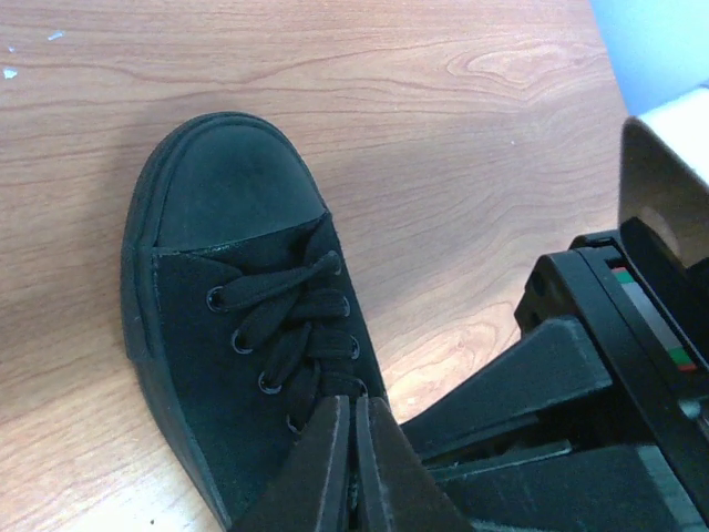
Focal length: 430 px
less depth (the surface at (294, 141) vs the surface at (610, 233)) - The surface at (610, 233).
the surface at (396, 33)–the surface at (548, 184) distance - 7.2 inches.
lens-to-surface at (514, 453) distance - 4.1 inches.
camera depth of the surface at (449, 252) - 11.0 inches.
the surface at (62, 112) camera distance - 6.4 inches.
distance between the surface at (610, 233) and the surface at (514, 453) - 2.6 inches.
line length the surface at (62, 112) to the surface at (449, 252) - 8.4 inches.
the surface at (548, 184) farther than the surface at (396, 33) by - 3.2 inches.
